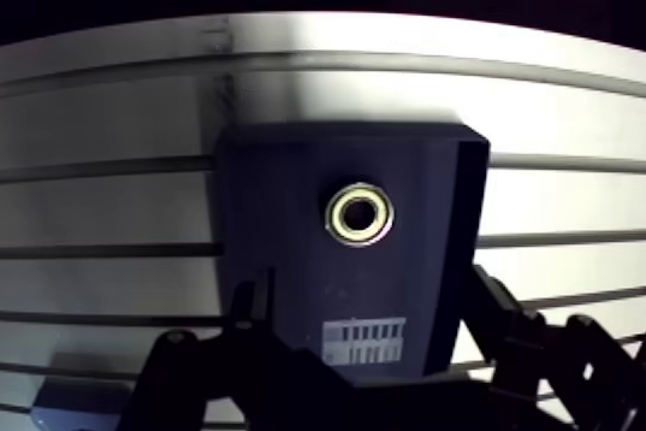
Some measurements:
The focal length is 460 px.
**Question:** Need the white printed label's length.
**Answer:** 5 centimetres.

